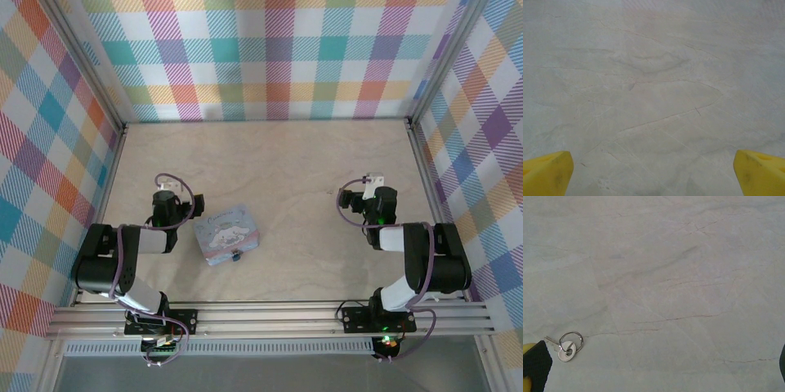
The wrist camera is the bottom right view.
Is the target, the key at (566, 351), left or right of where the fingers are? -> left
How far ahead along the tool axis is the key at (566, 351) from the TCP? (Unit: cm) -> 5.6
